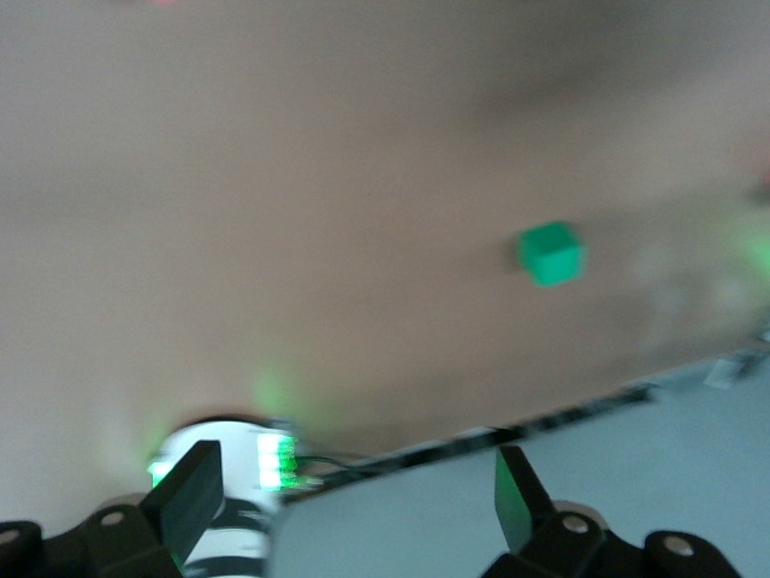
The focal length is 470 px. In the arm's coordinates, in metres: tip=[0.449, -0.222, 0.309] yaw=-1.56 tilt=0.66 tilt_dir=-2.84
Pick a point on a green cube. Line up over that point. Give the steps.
Green cube: at (551, 252)
Going straight down, the gripper lands at: (291, 130)
Offset right in the image ≈ 0.262 m
Offset up in the image ≈ -0.154 m
Image right, in the arm's axes = (cos(yaw), sin(yaw)) = (cos(-1.56), sin(-1.56)) = (0.011, -1.000)
Image up, in the arm's axes = (-sin(yaw), cos(yaw)) = (1.000, 0.011)
Move = offset right × image right + offset up × image up = 0.262 × (0.011, -1.000) + (-0.154) × (1.000, 0.011) = (-0.151, -0.264) m
Target = tip + move = (0.449, -0.222) + (-0.151, -0.264) = (0.298, -0.486) m
Distance to move = √((-0.151)² + (-0.264)²) = 0.304 m
Lined up before the move (within 0.02 m)? 0.304 ≥ 0.02, so no
